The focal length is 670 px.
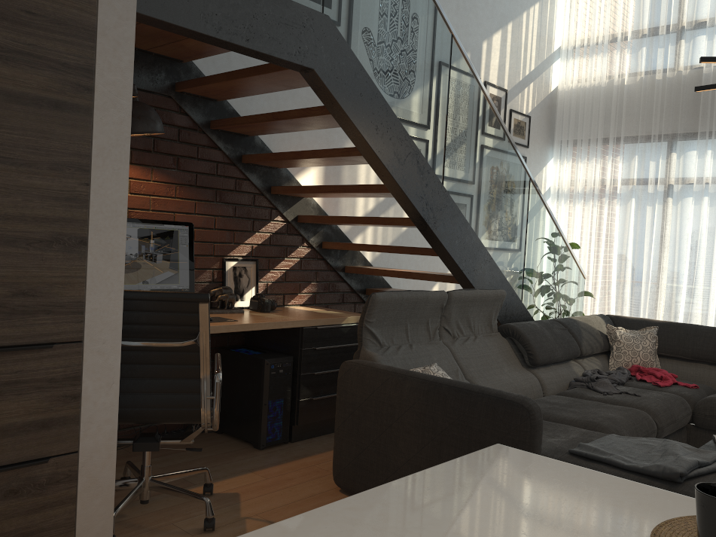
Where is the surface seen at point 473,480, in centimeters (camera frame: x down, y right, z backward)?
(35, 19, -108)

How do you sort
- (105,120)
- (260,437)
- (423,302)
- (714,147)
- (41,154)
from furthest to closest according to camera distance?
(714,147), (260,437), (423,302), (105,120), (41,154)

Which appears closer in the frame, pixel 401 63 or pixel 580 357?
pixel 401 63

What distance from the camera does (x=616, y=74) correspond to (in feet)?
22.2

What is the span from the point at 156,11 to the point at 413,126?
1.63 metres

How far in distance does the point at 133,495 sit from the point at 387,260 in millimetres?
3089

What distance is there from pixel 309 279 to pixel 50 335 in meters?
2.75

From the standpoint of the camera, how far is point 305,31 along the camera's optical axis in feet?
9.90

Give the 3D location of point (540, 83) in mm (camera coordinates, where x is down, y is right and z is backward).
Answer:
(-1974, 1950, -7085)

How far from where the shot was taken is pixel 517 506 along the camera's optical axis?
3.23 ft

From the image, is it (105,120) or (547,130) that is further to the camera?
(547,130)

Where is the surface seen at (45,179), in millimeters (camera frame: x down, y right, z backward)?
(-274, -963, -2074)

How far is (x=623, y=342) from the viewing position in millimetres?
4829

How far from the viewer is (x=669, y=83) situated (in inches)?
254

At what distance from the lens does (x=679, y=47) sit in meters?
6.50

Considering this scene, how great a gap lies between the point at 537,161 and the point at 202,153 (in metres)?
4.24

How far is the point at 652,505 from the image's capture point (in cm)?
102

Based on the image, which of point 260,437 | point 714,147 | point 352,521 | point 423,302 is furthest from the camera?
point 714,147

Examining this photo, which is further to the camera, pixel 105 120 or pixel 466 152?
pixel 466 152

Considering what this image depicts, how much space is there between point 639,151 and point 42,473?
6153mm

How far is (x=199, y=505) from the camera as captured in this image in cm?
302

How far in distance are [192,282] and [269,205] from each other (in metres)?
0.87

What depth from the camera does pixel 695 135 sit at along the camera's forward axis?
642cm
